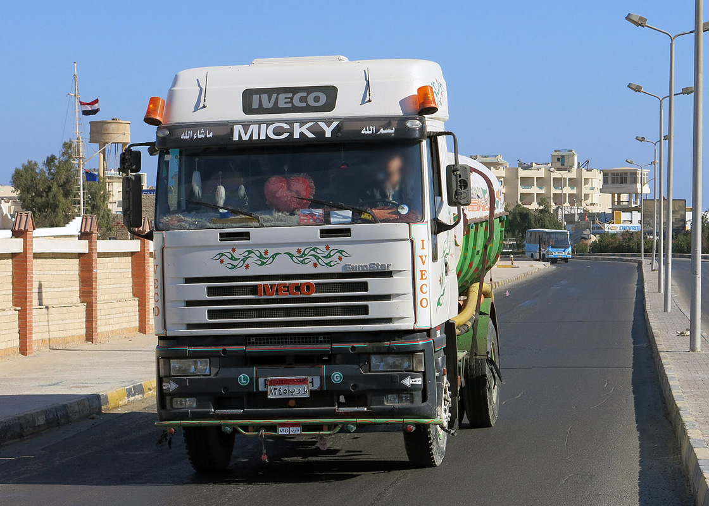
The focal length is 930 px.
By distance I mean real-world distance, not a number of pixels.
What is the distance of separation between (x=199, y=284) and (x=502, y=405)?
5.45 m

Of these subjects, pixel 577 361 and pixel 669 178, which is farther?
pixel 669 178

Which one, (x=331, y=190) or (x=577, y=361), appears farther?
(x=577, y=361)

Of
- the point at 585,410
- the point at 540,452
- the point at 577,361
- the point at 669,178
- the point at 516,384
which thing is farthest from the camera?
the point at 669,178

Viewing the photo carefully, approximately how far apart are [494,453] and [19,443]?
4.72 metres

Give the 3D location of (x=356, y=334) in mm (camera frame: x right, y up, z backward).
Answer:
(16, -610, -6953)

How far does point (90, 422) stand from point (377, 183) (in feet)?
17.6

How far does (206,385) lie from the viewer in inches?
275

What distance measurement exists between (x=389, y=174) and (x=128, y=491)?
3106mm

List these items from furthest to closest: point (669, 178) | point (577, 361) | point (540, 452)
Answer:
1. point (669, 178)
2. point (577, 361)
3. point (540, 452)

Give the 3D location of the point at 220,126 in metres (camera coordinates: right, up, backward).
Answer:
(-1.03, 0.98, -7.20)

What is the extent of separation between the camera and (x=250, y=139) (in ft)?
23.4

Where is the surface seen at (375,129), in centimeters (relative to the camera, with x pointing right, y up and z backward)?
(16, 94, -706)

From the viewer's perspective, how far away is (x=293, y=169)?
281 inches

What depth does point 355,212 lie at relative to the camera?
6980mm

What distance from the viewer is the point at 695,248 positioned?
15367 millimetres

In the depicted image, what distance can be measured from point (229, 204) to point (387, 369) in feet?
5.68

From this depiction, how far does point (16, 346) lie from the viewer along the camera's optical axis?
15211 millimetres

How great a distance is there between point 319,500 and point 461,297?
10.8ft

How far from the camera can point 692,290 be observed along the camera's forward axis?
15.3 m

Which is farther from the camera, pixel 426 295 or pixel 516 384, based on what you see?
pixel 516 384

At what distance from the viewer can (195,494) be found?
6.92 meters

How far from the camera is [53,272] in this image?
16.6 metres
